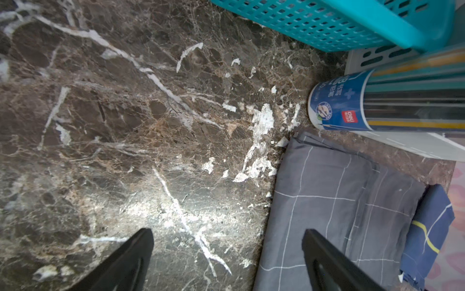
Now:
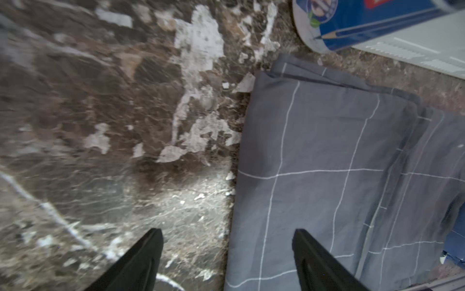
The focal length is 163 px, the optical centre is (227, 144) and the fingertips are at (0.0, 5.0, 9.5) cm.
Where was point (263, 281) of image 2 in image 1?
[283, 269]
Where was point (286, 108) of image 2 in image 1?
[305, 159]
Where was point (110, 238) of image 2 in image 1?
[199, 226]
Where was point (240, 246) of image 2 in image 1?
[273, 240]
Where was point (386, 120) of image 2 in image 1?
[355, 170]
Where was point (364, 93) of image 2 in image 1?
[343, 153]
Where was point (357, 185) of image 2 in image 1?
[340, 209]
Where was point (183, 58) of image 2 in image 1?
[254, 127]
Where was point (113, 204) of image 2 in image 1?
[206, 204]
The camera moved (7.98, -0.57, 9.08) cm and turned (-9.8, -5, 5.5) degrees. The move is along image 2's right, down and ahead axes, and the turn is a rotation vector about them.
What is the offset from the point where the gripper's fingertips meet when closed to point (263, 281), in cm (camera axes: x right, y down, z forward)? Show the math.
Same point in image 1: (283, 269)
Lens distortion: small
Corrected for the turn = (283, 269) rotated by (9.8, 5, -5.5) degrees = (302, 227)
Shift in y = 227 − 281 = -54 px
Pixels from centre = 227 − 144 = 83 px
Depth = (focal length × move down − pixels from centre × move ahead) ÷ shift = (163 × (-0.57) − 83 × 9.08) ÷ (-54) = (-92.91 − 753.64) ÷ (-54) = -846.55 ÷ (-54) = 15.7 cm
Right of the camera ≈ 3.5 cm
Down from the camera ≈ 12.3 cm
From the fingertips = (right, down, depth) − fingertips = (3.5, 12.3, 15.7) − (0.0, 5.0, 9.5) = (3.5, 7.3, 6.2) cm
Between the fingers? no
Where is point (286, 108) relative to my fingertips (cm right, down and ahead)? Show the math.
Same point in image 1: (305, 159)
Lens distortion: small
Corrected for the turn = (305, 159) rotated by (9.8, 5, -5.5) degrees = (323, 122)
Shift in x = 323 − 286 = 37 px
Pixels from centre = 323 − 227 = 96 px
Depth = (focal length × move right − pixels from centre × move ahead) ÷ shift = (163 × 7.98 − 96 × 9.08) ÷ 37 = (1300.74 − 871.68) ÷ 37 = 429.06 ÷ 37 = 11.6 cm
Right of the camera ≈ 4.2 cm
Down from the camera ≈ -2.4 cm
From the fingertips = (right, down, depth) − fingertips = (4.2, -2.4, 11.6) − (0.0, 5.0, 9.5) = (4.2, -7.4, 2.1) cm
Between the fingers? no
